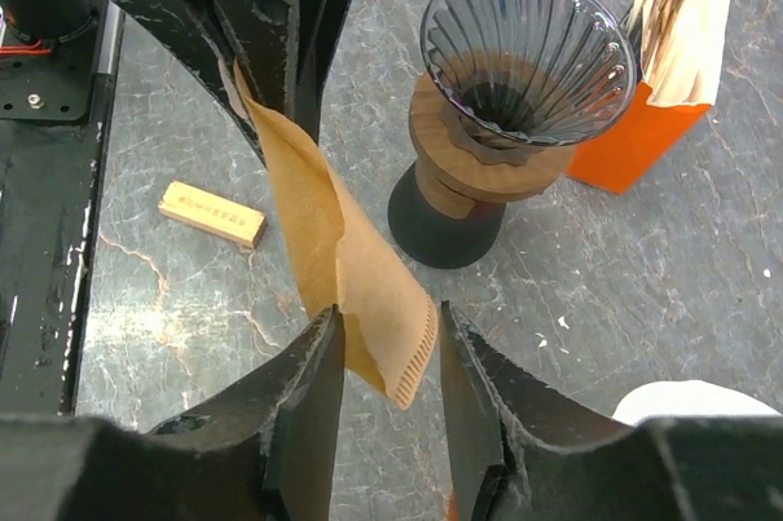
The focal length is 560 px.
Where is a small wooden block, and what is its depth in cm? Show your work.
Location: (192, 207)
Edges: (164, 195), (261, 232)
Size in the image = √((261 - 164)² + (232 - 195)²) = 104 px
True size ≈ 7.7 cm
Distance = focal length · true size / size in the image = 560 · 7.7 / 104 = 41.5 cm
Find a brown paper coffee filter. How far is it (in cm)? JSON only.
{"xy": [352, 273], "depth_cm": 14.8}
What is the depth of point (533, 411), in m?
0.078
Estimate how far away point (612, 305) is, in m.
0.453
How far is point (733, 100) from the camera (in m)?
0.558
